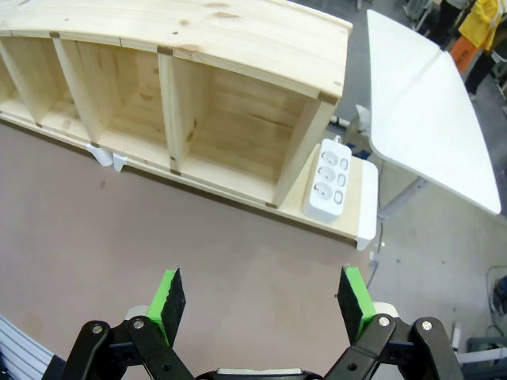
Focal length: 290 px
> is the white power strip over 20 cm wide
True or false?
false
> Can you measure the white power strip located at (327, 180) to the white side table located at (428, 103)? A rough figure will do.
Approximately 78 cm.
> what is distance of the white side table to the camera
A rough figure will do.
Approximately 97 cm.
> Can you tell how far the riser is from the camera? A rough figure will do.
55 cm from the camera.
